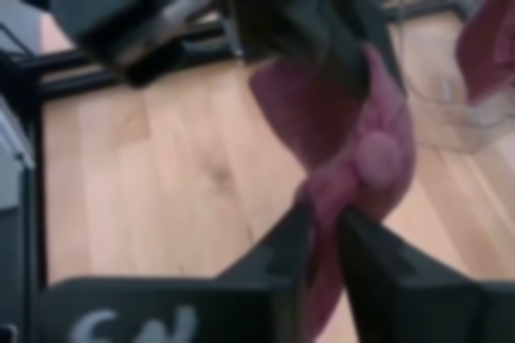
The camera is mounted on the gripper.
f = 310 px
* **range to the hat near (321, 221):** 10 centimetres
